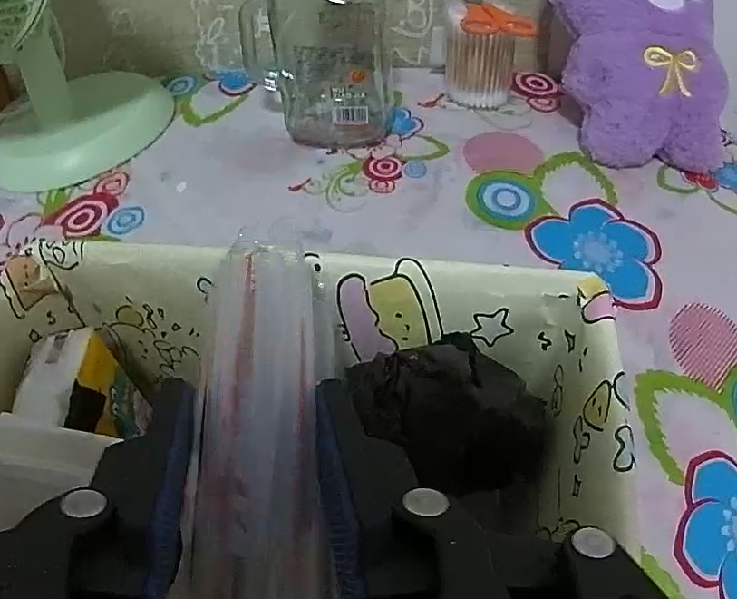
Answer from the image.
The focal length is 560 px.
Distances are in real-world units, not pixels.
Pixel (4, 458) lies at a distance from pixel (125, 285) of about 3.0 in.
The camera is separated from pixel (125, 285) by 6.7 in.
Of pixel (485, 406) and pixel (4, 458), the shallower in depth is pixel (4, 458).
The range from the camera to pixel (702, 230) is 12.3 in.
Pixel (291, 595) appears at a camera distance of 4.1 in.
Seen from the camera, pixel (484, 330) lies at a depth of 6.5 in.
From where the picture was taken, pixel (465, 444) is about 5.9 in away.
